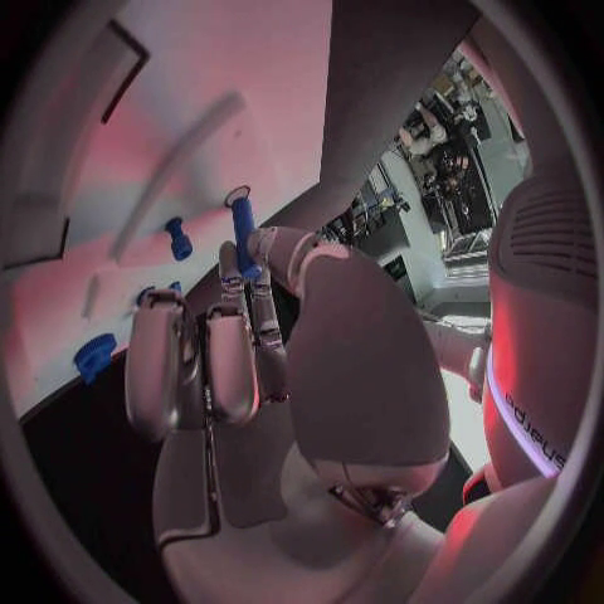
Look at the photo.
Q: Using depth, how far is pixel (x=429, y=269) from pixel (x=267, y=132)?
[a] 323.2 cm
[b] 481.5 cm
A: a
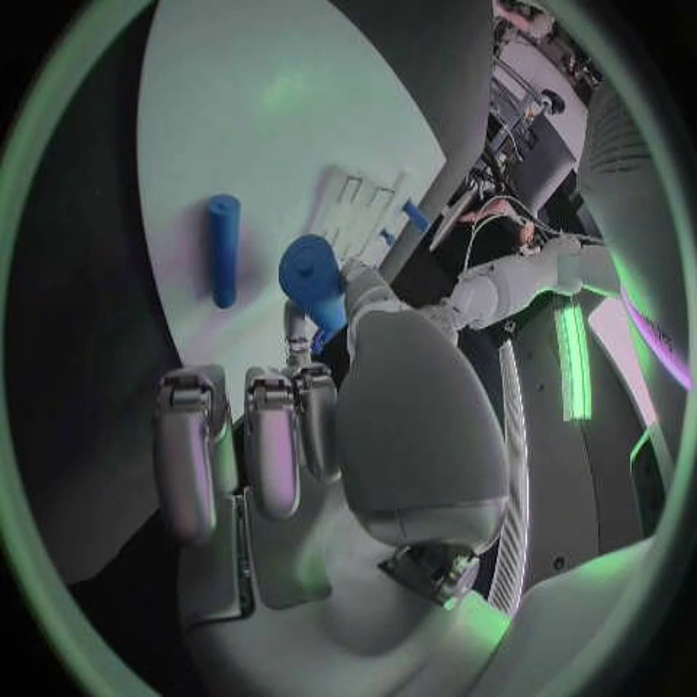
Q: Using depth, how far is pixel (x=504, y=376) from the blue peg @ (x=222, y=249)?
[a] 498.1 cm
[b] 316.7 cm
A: b
